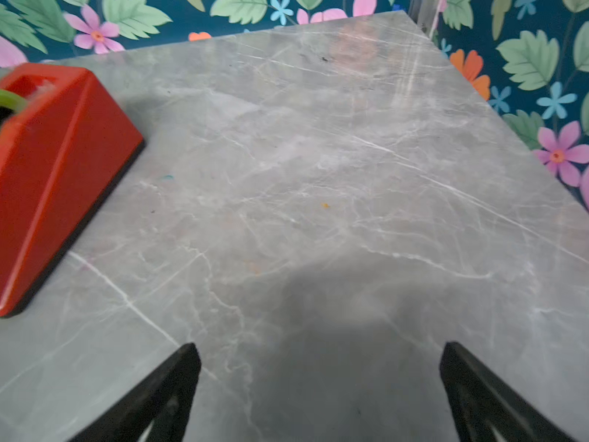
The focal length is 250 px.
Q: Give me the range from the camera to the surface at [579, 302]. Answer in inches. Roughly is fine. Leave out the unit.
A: 5
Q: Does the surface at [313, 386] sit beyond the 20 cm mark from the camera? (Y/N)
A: N
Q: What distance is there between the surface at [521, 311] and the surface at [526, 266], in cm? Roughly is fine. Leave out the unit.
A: 3
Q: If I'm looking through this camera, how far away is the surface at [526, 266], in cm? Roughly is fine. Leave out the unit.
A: 15
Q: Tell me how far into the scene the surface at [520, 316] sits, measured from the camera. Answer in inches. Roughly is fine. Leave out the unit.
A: 5
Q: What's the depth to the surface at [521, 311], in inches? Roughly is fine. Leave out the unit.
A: 5
